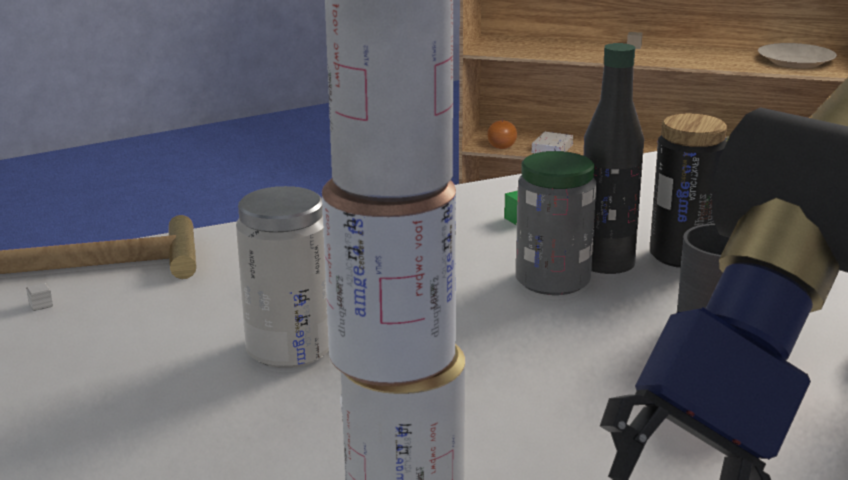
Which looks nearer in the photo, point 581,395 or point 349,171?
point 349,171

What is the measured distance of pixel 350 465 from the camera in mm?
702

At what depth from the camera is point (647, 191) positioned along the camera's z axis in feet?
4.644

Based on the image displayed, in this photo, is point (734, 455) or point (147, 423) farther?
point (147, 423)

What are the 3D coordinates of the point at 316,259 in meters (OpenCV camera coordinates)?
(-0.092, 0.017, 1.001)

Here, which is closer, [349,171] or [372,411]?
[349,171]

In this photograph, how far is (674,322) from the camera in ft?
2.356

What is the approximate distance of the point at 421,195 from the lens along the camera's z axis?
618 mm

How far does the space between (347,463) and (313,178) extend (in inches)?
108.10

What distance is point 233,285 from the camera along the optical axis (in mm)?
1187

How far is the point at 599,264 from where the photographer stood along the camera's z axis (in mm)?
1204

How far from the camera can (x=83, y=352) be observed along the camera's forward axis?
1062 millimetres

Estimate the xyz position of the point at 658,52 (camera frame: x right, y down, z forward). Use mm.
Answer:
(560, -448, 2789)

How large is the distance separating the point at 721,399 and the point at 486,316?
44.7 centimetres

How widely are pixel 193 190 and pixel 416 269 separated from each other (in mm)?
2793

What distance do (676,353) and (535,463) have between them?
243 millimetres

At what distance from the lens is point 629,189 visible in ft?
3.842
